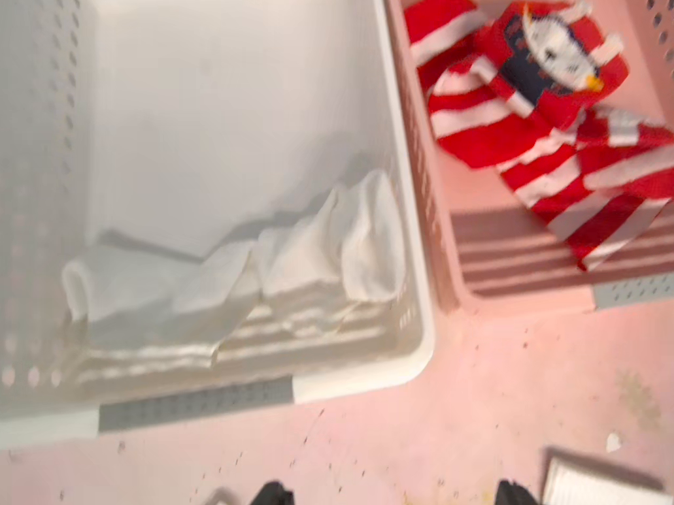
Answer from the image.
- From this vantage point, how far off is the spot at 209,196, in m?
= 0.309
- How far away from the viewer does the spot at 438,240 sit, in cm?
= 21.3
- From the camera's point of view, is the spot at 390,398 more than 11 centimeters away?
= yep
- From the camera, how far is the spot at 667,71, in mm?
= 287
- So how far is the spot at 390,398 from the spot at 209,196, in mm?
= 172
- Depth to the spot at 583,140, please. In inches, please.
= 9.4
